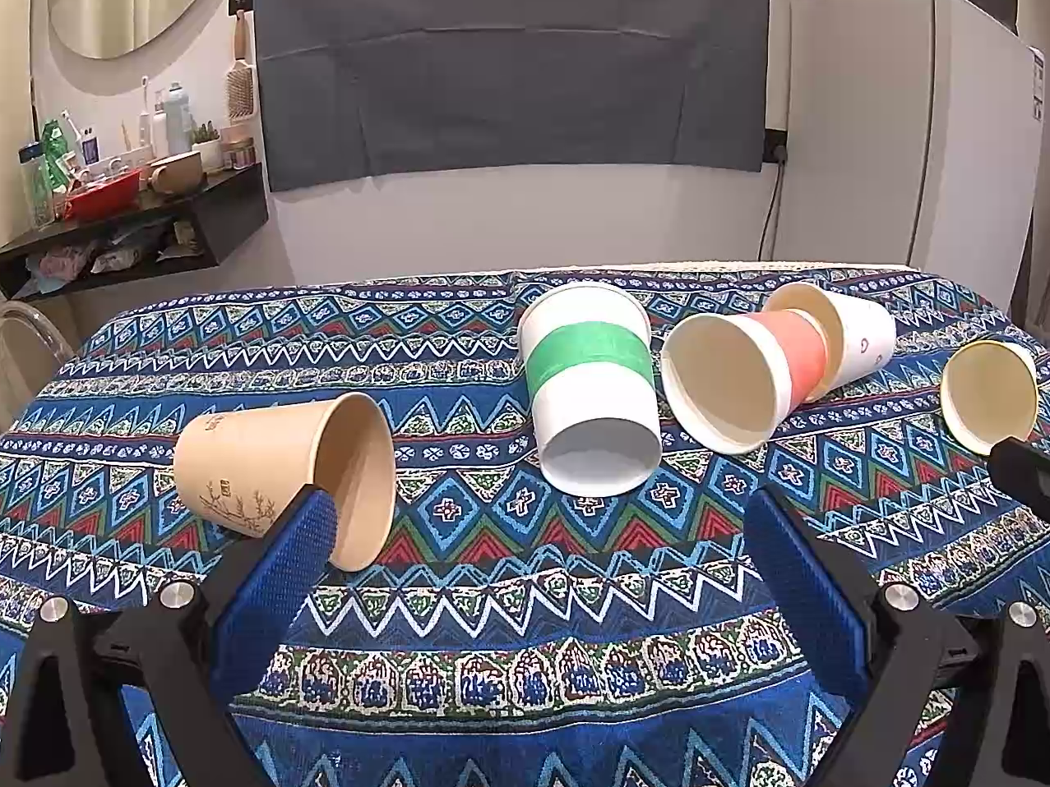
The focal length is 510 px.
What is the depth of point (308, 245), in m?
1.041
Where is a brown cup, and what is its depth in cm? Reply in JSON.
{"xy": [239, 466], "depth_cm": 16.3}
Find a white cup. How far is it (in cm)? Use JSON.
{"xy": [586, 336], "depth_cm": 23.4}
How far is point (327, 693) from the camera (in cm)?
13.4
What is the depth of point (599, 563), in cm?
19.3
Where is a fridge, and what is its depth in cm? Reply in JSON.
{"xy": [915, 98], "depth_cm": 66.2}
